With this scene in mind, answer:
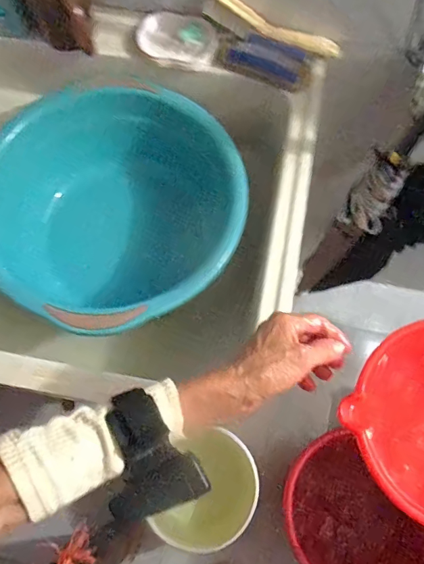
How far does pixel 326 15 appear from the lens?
682mm

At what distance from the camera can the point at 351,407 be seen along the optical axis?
35.9 cm

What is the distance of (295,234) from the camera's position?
55.0 cm

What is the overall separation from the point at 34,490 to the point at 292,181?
0.464m

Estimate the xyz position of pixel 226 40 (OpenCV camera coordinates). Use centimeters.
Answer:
(2.1, -35.1, 63.9)

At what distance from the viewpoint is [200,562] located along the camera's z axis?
1.056m

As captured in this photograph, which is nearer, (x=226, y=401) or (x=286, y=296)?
(x=226, y=401)

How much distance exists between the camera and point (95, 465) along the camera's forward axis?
299mm

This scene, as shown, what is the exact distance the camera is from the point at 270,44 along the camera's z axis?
651 mm

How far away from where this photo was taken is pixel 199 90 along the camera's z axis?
0.853m

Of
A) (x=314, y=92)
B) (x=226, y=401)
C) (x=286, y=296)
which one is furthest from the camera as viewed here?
(x=314, y=92)

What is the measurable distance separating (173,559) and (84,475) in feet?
3.118

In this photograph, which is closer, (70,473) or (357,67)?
(70,473)

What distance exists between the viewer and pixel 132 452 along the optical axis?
310 mm

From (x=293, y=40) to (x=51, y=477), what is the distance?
653 mm

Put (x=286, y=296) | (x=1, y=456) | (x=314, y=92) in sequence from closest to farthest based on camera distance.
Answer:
1. (x=1, y=456)
2. (x=286, y=296)
3. (x=314, y=92)

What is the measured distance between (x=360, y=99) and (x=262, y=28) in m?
0.196

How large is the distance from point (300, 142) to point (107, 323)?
36.3 centimetres

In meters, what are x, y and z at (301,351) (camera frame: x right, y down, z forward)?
(0.073, 0.056, 0.340)

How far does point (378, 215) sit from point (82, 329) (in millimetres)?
477

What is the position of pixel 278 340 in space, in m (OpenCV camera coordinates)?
(0.055, 0.048, 0.348)

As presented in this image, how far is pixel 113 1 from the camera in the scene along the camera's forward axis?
648mm
